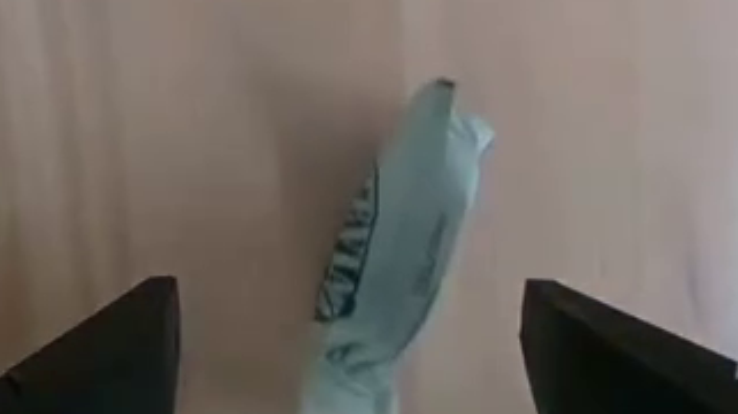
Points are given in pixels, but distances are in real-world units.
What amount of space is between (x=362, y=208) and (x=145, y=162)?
33 millimetres

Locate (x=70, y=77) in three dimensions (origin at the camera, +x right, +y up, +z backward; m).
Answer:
(-0.045, 0.019, -0.106)

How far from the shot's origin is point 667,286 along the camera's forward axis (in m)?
0.139

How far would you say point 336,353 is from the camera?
0.114 meters

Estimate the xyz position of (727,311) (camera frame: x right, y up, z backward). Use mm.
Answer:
(64, -19, -143)

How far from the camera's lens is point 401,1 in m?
0.120

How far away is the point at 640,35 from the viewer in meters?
0.133

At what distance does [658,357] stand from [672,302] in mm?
61

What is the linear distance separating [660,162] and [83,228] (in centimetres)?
9.8

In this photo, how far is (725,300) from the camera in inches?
5.61

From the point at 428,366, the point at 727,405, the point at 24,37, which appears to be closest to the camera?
the point at 727,405

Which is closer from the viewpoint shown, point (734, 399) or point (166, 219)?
point (734, 399)

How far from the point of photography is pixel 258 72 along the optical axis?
11.4 cm

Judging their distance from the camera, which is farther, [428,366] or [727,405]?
[428,366]

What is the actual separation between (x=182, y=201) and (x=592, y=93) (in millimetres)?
71

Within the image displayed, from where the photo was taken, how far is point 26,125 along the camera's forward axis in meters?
0.105

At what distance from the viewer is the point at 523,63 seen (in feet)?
0.418

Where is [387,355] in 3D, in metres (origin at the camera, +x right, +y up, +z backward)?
(0.002, -0.022, -0.113)

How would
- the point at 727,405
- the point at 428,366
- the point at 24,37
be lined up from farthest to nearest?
1. the point at 428,366
2. the point at 24,37
3. the point at 727,405

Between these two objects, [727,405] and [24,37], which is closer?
[727,405]

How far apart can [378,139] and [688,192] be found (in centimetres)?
5.8

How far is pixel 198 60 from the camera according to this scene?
11.2cm
